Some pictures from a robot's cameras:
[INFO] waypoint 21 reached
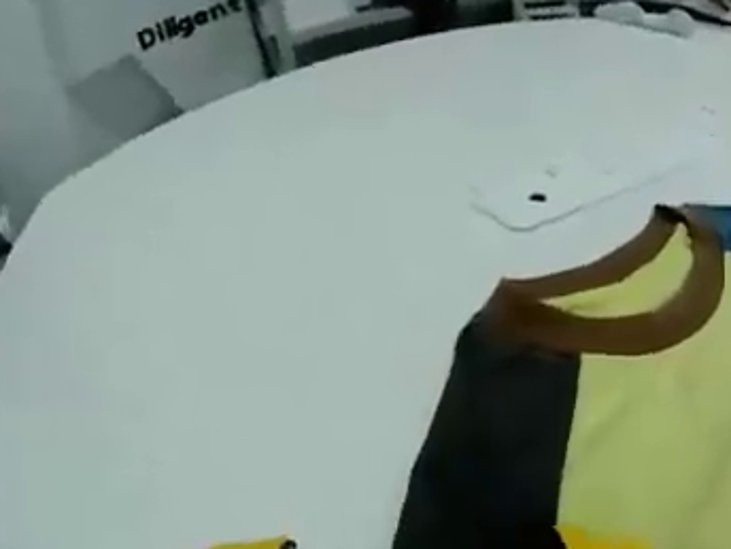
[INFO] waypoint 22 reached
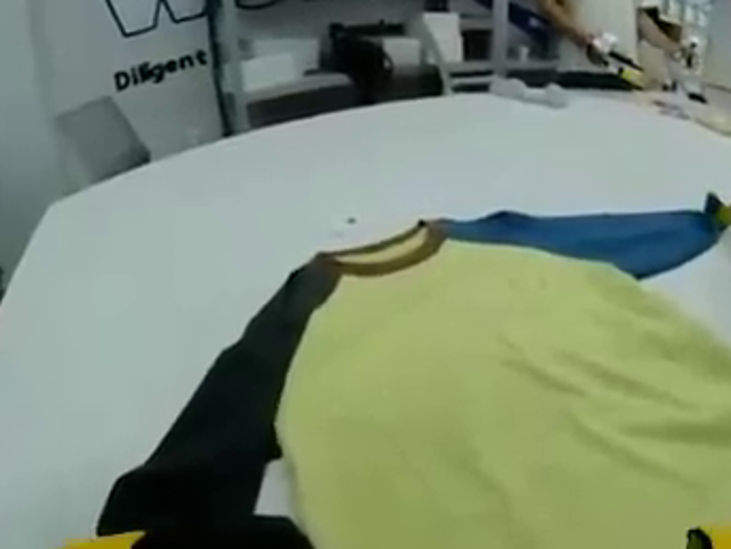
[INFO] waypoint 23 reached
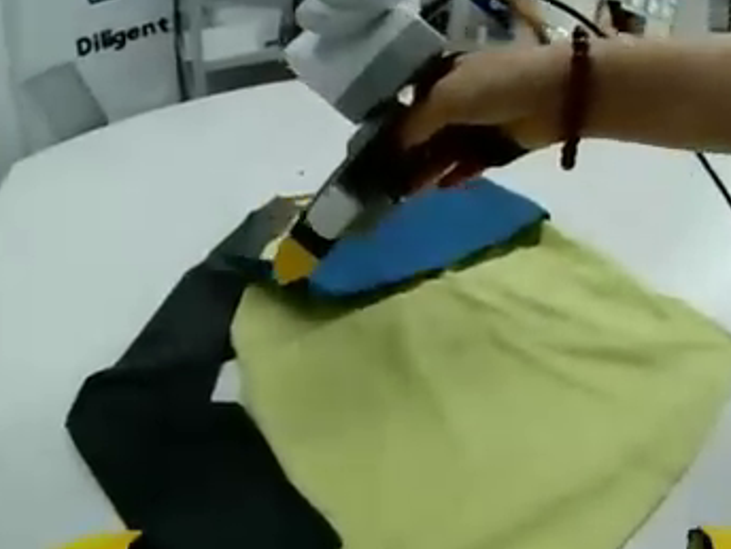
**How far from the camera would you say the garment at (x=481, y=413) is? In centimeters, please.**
Somewhere near 25.5 cm.

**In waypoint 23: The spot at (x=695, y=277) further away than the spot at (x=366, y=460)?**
Yes.

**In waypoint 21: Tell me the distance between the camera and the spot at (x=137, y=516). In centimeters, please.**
About 15.4 cm from the camera.

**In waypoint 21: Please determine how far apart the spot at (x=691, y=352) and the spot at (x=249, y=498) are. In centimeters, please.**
approx 19.0 cm

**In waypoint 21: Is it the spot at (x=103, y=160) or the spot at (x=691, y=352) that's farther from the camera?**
The spot at (x=103, y=160) is further away.

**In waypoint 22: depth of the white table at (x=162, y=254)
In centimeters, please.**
The camera is 51.2 cm from the white table at (x=162, y=254).

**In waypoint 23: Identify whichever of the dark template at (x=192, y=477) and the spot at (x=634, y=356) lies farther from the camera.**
The spot at (x=634, y=356).

